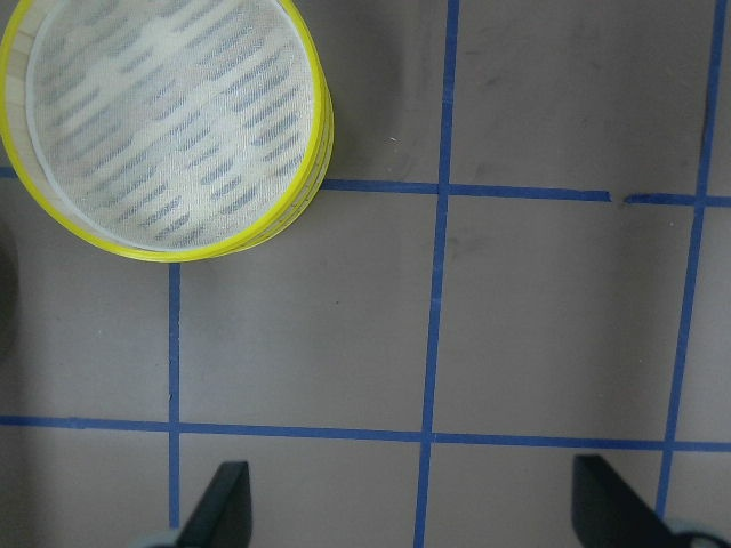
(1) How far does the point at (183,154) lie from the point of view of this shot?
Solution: Roughly 0.389 meters
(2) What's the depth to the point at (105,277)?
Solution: Roughly 0.489 meters
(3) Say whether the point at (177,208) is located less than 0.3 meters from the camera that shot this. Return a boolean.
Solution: False
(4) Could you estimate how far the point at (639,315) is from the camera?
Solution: Roughly 0.495 meters
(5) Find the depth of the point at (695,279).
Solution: Roughly 0.491 meters
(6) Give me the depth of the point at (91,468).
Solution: Roughly 0.515 meters
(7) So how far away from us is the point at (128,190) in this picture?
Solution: Roughly 0.391 meters
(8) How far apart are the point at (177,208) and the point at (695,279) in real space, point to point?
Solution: Roughly 0.460 meters
